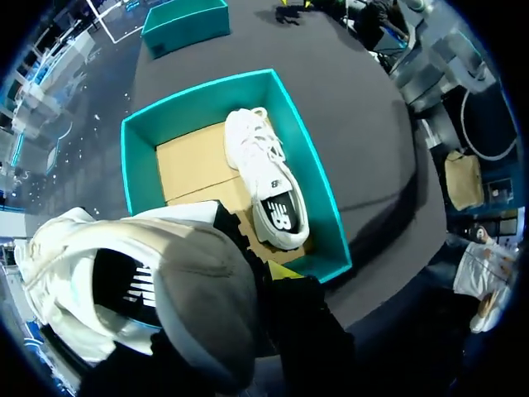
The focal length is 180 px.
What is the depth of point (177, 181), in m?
0.36
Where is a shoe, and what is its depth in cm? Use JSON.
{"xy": [252, 146], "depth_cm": 28.9}
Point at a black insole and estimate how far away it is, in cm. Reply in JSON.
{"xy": [278, 207], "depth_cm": 31.6}
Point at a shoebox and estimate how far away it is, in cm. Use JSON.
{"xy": [173, 160], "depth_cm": 36.5}
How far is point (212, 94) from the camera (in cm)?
27.8
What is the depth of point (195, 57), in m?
0.41
